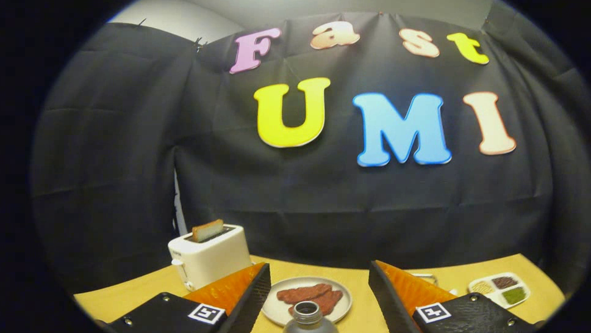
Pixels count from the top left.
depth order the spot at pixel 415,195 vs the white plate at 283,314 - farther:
the spot at pixel 415,195
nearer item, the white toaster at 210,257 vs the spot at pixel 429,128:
the white toaster at 210,257
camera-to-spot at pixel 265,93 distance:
80 cm
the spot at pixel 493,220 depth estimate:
39 cm
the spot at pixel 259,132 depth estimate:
78 cm
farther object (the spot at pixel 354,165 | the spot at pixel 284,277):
the spot at pixel 354,165
